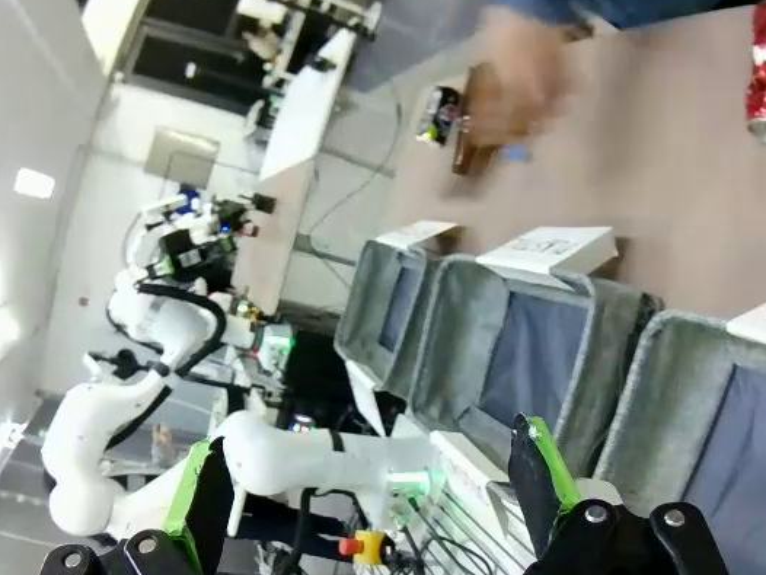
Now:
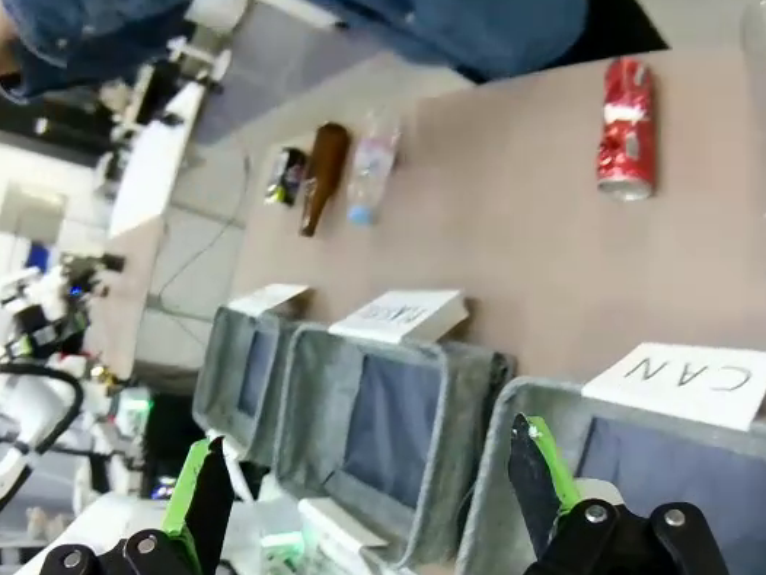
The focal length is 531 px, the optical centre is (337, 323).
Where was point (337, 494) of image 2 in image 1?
[470, 430]
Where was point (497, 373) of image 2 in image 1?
[644, 313]
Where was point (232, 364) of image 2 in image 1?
[376, 297]
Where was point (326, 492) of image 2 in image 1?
[460, 428]
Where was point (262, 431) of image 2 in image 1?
[401, 364]
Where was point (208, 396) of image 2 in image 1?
[351, 329]
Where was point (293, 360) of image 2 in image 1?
[438, 291]
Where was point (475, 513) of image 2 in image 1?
[610, 450]
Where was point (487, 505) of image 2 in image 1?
[622, 443]
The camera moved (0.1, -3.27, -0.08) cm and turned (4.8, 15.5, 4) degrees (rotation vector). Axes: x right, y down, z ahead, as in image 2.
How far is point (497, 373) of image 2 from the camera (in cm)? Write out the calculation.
Match in image 1: (644, 313)
Lens distortion: too large to triangulate
Depth by eye: about 48.0 cm
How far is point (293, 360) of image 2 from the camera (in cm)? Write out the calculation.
Match in image 1: (438, 291)
Lens distortion: small
Without the rotation = (438, 291) rotated by (-4.8, -15.5, -4) degrees = (292, 334)
Parallax in y = 334 - 360 = -26 px
Pixels from centre = 334 - 323 = 11 px
Depth = (focal length * move down - pixels from centre * move ahead) / parallax = (531 * (-3.27) - 11 * (-0.08)) / (-26) = (-1736.37 - (-0.88)) / (-26) = -1735.49 / (-26) = 66.7 cm
